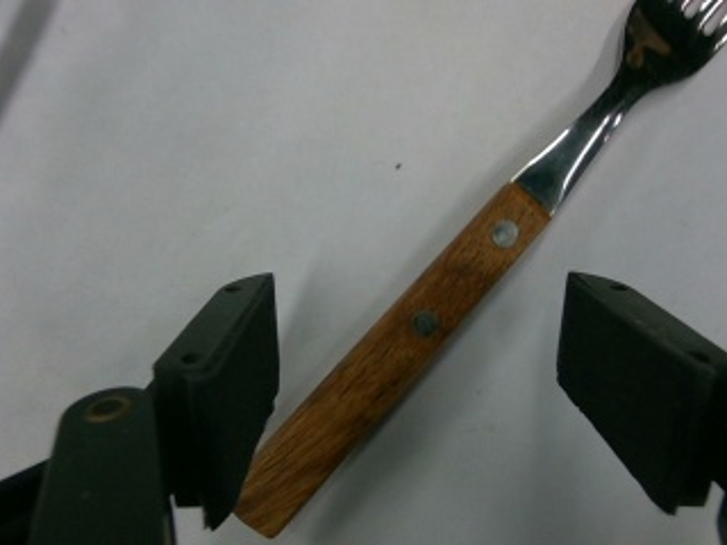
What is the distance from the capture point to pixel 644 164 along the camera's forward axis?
0.394 ft

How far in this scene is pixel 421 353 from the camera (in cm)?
11.1

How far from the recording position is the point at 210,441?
0.212ft

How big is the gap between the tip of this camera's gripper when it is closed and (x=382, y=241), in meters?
0.019

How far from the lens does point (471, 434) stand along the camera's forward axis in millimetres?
119

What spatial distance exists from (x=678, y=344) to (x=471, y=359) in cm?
5.5

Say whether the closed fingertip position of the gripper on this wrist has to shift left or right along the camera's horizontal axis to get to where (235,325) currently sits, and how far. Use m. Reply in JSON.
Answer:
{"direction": "left", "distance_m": 0.033}

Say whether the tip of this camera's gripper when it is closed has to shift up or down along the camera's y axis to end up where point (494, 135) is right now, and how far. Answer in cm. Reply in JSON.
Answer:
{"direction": "up", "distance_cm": 4.1}

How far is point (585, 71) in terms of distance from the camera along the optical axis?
0.395 ft

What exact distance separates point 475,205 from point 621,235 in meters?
0.037

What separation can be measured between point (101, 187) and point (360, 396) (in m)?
0.080

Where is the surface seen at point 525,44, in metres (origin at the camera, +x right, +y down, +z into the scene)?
(0.040, -0.057, 0.120)

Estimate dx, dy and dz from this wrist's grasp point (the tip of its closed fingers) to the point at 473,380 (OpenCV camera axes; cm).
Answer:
(1.4, 1.9, 0.6)

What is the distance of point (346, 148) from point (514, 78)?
0.045 meters

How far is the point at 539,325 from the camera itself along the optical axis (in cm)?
12.0

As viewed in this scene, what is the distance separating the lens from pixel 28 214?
12.0 centimetres

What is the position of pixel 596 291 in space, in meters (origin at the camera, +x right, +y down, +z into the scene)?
(0.041, 0.003, 0.086)

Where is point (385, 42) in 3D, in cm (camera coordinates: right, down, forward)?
(0.5, -5.7, 12.1)

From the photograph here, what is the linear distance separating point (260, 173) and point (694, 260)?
110mm

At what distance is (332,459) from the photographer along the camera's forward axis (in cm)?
11.2

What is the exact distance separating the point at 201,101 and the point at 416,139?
53mm

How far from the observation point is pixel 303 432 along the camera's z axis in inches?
4.41
